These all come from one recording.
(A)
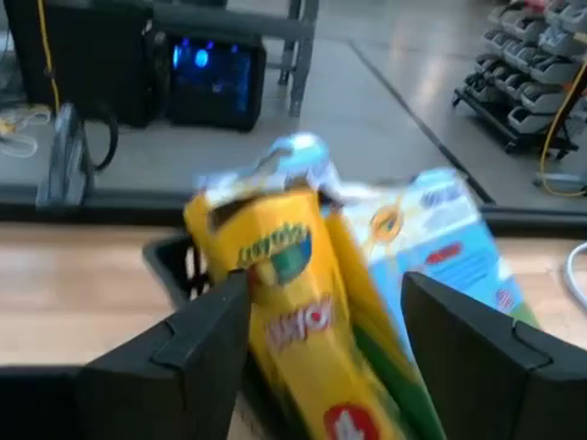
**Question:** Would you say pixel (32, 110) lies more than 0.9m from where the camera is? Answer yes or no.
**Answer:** Yes

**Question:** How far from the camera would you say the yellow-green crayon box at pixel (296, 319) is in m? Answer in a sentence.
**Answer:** The picture puts the yellow-green crayon box at pixel (296, 319) at a depth of 0.10m.

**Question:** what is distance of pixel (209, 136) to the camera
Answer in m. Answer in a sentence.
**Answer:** Pixel (209, 136) has a depth from the camera of 2.19m.

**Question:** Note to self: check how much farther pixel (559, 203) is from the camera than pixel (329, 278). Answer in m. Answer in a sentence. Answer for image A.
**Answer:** Pixel (559, 203) is more remote from the camera than pixel (329, 278) by 2.12m.

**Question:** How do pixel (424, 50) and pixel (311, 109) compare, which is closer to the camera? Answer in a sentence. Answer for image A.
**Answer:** Looking at pixel (424, 50) and pixel (311, 109), what sits nearer the lens is pixel (311, 109).

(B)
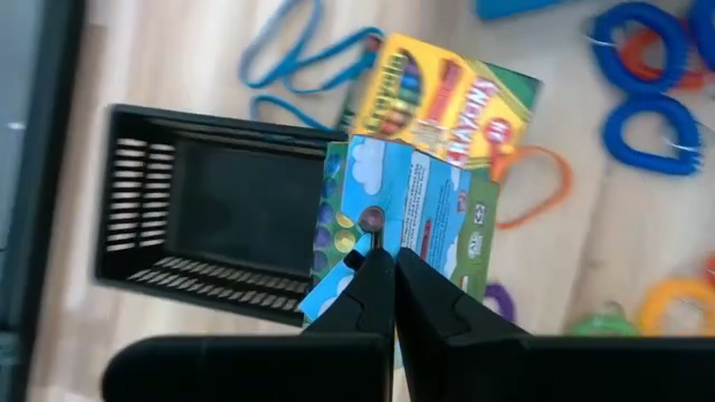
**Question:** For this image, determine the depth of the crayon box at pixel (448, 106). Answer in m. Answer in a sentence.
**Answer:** The distance between the lens and the crayon box at pixel (448, 106) is 0.22m.

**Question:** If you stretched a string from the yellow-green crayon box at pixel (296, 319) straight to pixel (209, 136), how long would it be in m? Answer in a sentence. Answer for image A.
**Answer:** The distance of the yellow-green crayon box at pixel (296, 319) from pixel (209, 136) is about 2.19m.

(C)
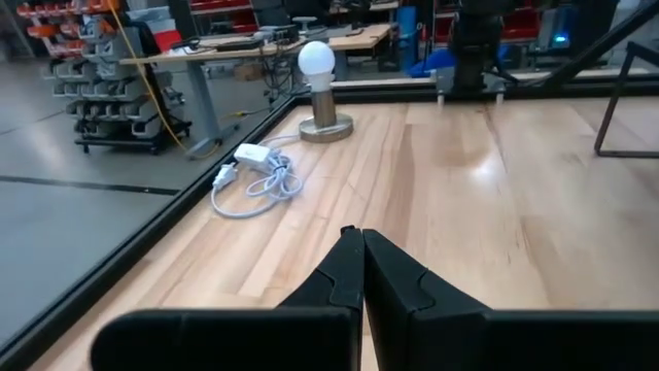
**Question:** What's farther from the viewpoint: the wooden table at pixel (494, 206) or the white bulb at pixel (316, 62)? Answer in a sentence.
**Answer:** Of the pair the wooden table at pixel (494, 206) and the white bulb at pixel (316, 62), the one farther out is the white bulb.

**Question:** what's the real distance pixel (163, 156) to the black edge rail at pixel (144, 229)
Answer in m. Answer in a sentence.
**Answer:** Pixel (163, 156) and the black edge rail at pixel (144, 229) sit about 2.71m from each other.

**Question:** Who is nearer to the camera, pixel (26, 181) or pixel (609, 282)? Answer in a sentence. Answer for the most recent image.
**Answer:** When pixel (26, 181) and pixel (609, 282) are compared by distance to the camera, the closer is pixel (609, 282).

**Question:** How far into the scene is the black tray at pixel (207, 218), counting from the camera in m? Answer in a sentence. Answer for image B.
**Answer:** Seen from the camera, the black tray at pixel (207, 218) lies at a depth of 0.27m.

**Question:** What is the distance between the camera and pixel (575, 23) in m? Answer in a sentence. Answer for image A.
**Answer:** The distance between the lens and pixel (575, 23) is 2.19m.

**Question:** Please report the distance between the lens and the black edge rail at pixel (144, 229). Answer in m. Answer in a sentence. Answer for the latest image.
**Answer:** The estimated depth of the black edge rail at pixel (144, 229) from the camera is 0.38m.

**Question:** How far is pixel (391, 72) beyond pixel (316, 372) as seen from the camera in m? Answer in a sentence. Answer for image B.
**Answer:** The range offset of pixel (391, 72) beyond pixel (316, 372) is 0.19m.

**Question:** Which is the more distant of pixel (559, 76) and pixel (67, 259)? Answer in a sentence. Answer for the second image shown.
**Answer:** Comparing pixel (559, 76) with pixel (67, 259), the object at greater depth is pixel (67, 259).

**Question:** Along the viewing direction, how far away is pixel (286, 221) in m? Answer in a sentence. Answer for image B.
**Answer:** Pixel (286, 221) has a depth from the camera of 0.26m.

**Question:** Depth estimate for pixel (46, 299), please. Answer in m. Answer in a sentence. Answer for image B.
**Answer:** Seen from the camera, pixel (46, 299) lies at a depth of 0.29m.

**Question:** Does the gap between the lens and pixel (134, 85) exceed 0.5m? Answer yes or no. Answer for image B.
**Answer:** No

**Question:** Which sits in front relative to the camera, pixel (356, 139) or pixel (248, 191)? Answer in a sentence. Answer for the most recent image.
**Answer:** Weighing pixel (356, 139) against pixel (248, 191) for camera distance, the nearer is pixel (248, 191).

